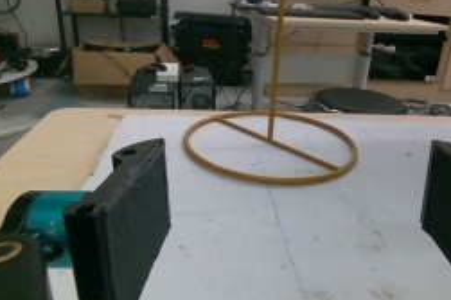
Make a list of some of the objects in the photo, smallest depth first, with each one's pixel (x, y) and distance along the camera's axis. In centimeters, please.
1. black round stool: [329, 99], 130.2 cm
2. black keyboard: [268, 11], 153.5 cm
3. white desk: [367, 29], 153.7 cm
4. black keyboard: [369, 11], 176.2 cm
5. cardboard box: [101, 69], 244.7 cm
6. black storage case: [220, 44], 267.6 cm

